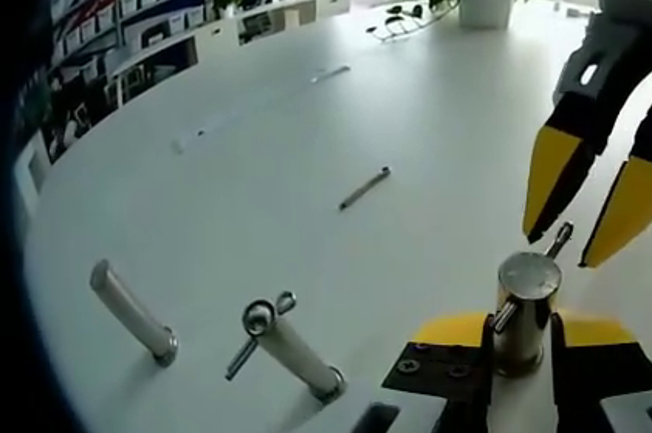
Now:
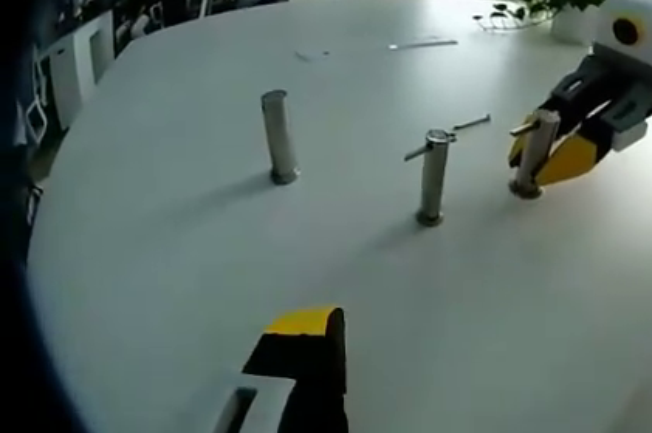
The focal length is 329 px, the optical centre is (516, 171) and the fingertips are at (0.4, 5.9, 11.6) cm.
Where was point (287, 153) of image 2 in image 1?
[149, 331]
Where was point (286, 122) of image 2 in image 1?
[127, 299]
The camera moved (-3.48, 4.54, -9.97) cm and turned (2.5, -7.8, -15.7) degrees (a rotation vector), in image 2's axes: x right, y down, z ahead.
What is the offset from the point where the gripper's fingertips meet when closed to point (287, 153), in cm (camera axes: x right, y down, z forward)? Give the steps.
Match in image 1: (149, 331)
Lens distortion: too large to triangulate
Depth ~ 19.0 cm
Right of the camera ~ -16.1 cm
Down from the camera ~ -1.2 cm
From the fingertips = (right, down, depth) - fingertips = (-16.1, -1.2, 19.0) - (0.4, 5.9, 11.6) = (-16.5, -7.1, 7.4) cm
Would closing now pinch that exact spot? no
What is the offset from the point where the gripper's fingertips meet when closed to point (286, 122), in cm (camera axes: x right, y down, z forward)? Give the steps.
Match in image 1: (127, 299)
Lens distortion: too large to triangulate
Depth ~ 18.1 cm
Right of the camera ~ -15.6 cm
Down from the camera ~ -3.3 cm
From the fingertips = (right, down, depth) - fingertips = (-15.6, -3.3, 18.1) - (0.4, 5.9, 11.6) = (-16.0, -9.2, 6.5) cm
Would closing now pinch that exact spot? no
